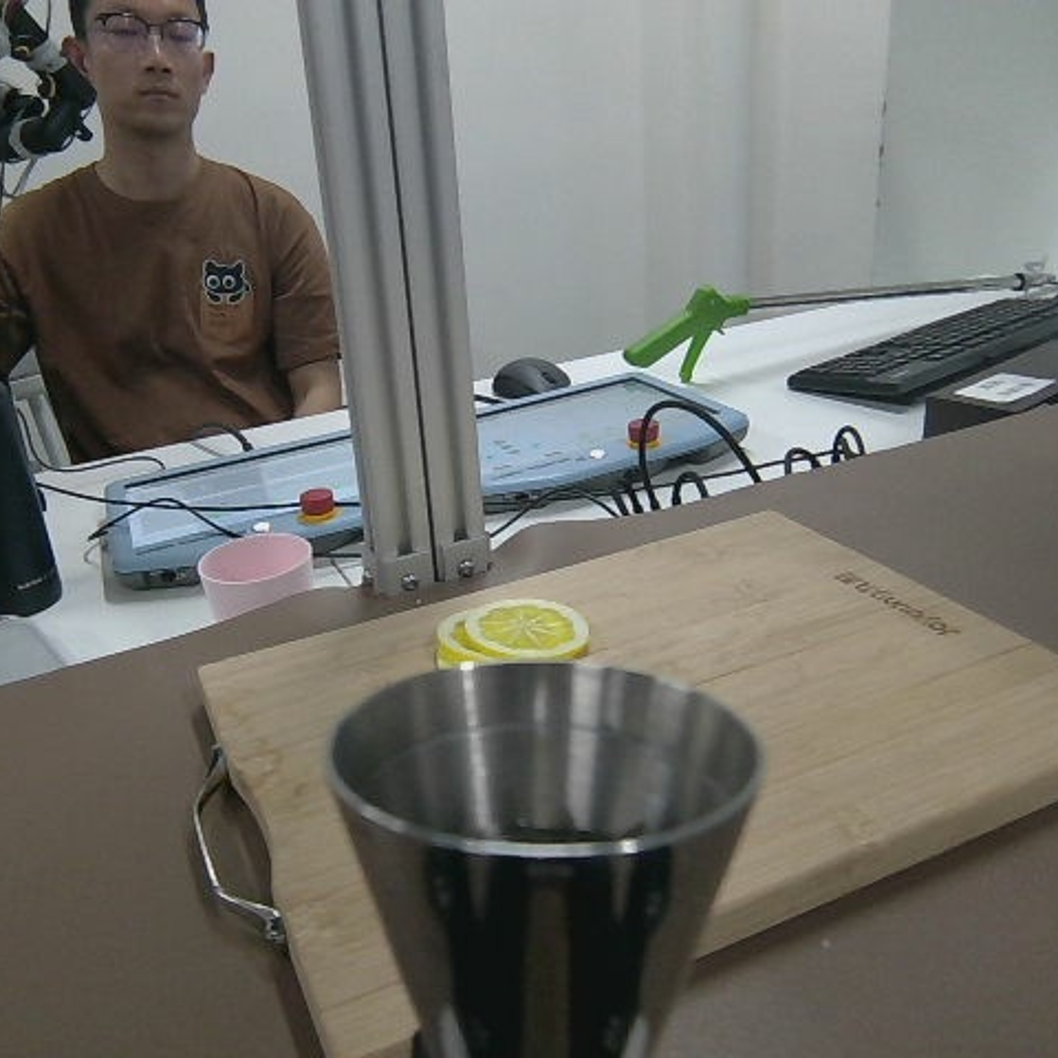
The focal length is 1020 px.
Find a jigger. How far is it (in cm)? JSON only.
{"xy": [545, 814], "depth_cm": 19.9}
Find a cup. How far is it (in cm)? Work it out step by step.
Location: (252, 571)
Endpoints: (205, 588), (311, 550)
Size in the image = √((311 − 205)² + (588 − 550)²) = 113 px
Real size ≈ 7.6 cm
Depth = focal length × real size / size in the image = 1020 × 7.6 / 113 = 68.6 cm
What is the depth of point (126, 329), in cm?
146.9
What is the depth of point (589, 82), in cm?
258.1
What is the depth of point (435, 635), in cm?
48.8
